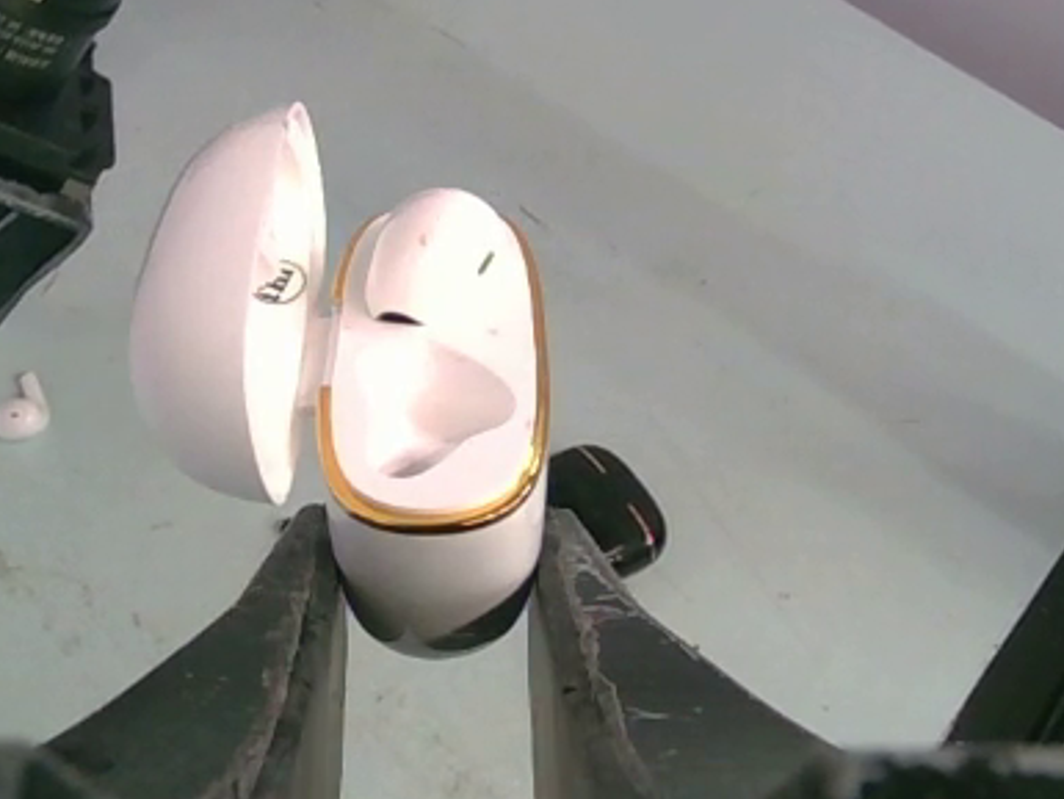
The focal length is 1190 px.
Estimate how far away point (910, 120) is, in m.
0.66
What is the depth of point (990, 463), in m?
0.50
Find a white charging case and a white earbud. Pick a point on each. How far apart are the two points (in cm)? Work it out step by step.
White charging case: at (385, 344), depth: about 12.3 cm
White earbud: at (17, 421), depth: about 42.6 cm
Difference in the image plane: about 15.5 cm
Depth difference = 42.6 - 12.3 = 30.3 cm
Straight-line distance = sqrt(difference in the image plane^2 + depth difference^2) = sqrt(15.5^2 + 30.3^2) = 34.0 cm
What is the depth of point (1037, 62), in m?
0.73
